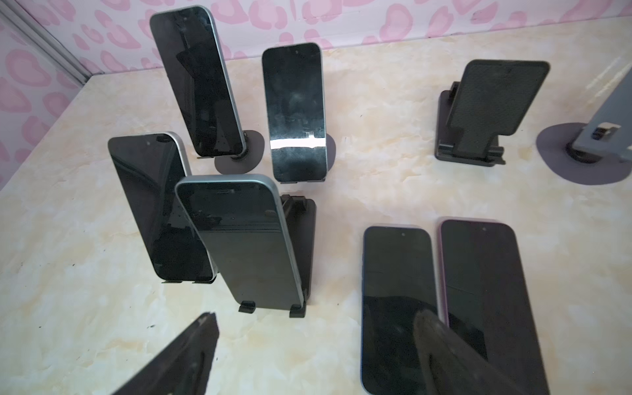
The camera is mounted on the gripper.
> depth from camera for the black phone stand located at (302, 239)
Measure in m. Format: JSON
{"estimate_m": 0.268}
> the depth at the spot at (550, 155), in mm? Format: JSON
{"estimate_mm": 266}
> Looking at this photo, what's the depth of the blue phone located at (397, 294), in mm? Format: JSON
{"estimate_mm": 223}
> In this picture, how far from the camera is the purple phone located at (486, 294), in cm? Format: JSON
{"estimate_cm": 21.1}
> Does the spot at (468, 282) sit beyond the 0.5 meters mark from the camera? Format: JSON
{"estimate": false}
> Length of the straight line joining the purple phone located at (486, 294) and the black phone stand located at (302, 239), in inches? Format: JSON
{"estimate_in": 7.5}
